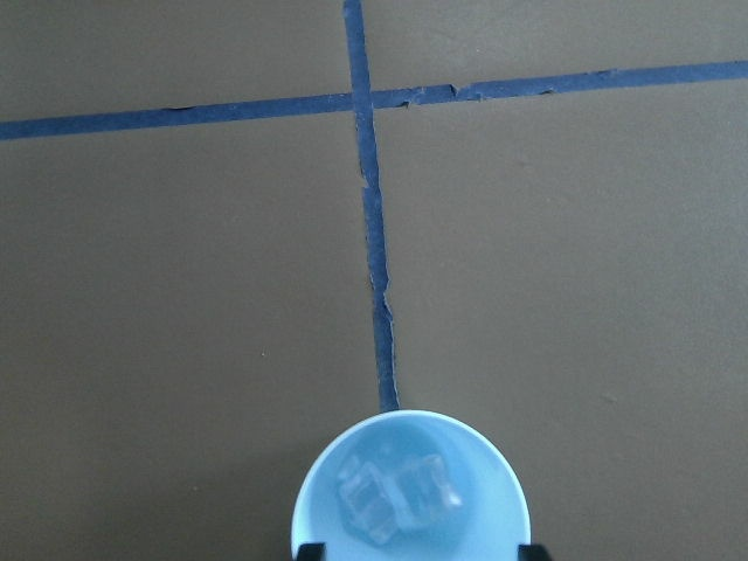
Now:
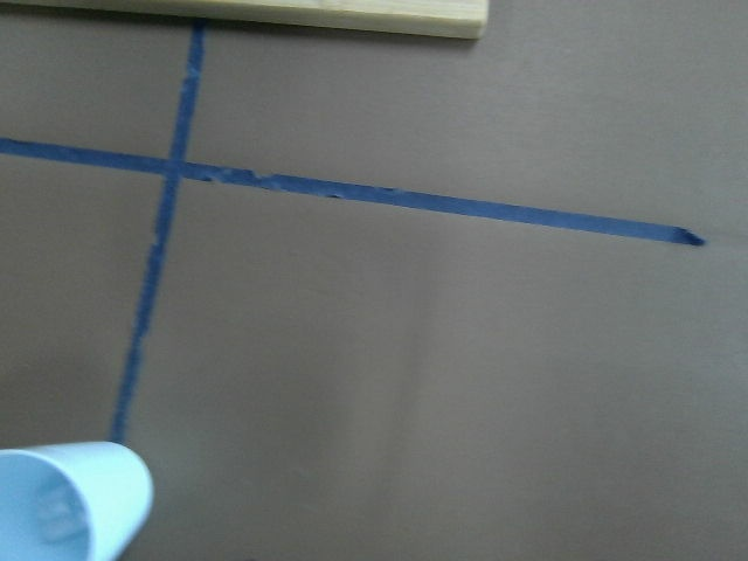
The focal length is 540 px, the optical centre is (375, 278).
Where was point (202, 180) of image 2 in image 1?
[397, 106]
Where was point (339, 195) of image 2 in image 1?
[553, 90]
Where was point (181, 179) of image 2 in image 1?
[374, 110]
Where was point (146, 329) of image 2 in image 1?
[383, 283]
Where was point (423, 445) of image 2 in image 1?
[726, 339]
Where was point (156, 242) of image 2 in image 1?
[367, 184]
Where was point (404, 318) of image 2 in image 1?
[663, 205]
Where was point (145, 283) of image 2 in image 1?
[367, 233]
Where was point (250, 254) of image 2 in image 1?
[474, 174]
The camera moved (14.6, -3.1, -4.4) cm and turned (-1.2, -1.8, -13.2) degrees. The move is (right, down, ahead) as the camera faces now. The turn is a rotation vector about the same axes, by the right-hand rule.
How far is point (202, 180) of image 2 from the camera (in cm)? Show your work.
In image 1: (397, 106)
Lens distortion: small
Corrected for the turn = (397, 106) rotated by (1.2, 1.8, 13.2) degrees = (454, 105)
Parallax in x = 454 - 202 = 252 px
Pixels from centre = 454 - 375 = 79 px
Depth = (focal length * move right - pixels from centre * move ahead) / parallax = (540 * 14.6 - 79 * (-4.4)) / 252 = (7884 - (-347.6)) / 252 = 8231.6 / 252 = 32.7 cm
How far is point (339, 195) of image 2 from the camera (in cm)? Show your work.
In image 1: (553, 90)
Lens distortion: small
Corrected for the turn = (553, 90) rotated by (1.2, 1.8, 13.2) degrees = (614, 124)
Parallax in x = 614 - 339 = 275 px
Pixels from centre = 614 - 375 = 239 px
Depth = (focal length * move right - pixels from centre * move ahead) / parallax = (540 * 14.6 - 239 * (-4.4)) / 275 = (7884 - (-1051.6)) / 275 = 8935.6 / 275 = 32.5 cm
